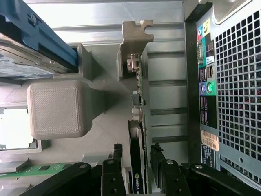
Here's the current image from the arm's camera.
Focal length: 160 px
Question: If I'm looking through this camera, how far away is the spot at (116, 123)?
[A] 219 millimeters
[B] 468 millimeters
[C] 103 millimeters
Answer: A

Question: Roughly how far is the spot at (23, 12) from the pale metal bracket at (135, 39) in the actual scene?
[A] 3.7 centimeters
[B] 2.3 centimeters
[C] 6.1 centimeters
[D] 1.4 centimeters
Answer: C

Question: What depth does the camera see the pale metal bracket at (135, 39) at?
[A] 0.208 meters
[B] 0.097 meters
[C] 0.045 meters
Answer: B

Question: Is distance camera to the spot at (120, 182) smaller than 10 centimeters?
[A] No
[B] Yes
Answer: B

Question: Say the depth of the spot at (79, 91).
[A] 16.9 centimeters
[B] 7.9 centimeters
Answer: B

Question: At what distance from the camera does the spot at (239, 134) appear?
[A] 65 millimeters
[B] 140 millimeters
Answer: B

